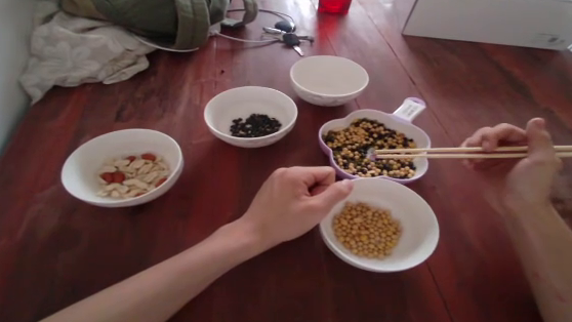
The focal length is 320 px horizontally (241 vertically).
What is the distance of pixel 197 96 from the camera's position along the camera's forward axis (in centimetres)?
50.0

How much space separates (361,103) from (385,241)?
0.899 feet

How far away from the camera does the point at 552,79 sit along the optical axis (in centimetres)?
57.9

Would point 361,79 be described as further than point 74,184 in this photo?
Yes

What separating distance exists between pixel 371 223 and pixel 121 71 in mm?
473

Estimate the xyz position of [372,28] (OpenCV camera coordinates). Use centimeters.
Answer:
(18.5, -37.7, 64.7)

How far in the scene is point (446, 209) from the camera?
410 millimetres

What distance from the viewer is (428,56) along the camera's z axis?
595 mm

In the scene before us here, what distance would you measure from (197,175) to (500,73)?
58.8 cm

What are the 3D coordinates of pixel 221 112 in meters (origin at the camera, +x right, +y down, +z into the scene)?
(-0.089, -0.089, 0.438)

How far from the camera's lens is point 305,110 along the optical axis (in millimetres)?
481

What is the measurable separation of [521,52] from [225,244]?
2.446 ft

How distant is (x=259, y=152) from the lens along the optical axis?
1.467 feet

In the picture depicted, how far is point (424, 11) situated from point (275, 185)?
536 mm

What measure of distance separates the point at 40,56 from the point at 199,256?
472 millimetres

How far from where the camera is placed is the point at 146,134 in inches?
15.76

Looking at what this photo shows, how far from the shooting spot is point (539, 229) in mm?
320

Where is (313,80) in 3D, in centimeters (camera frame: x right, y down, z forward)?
(4.0, -15.6, 45.6)

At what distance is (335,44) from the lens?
2.004 feet
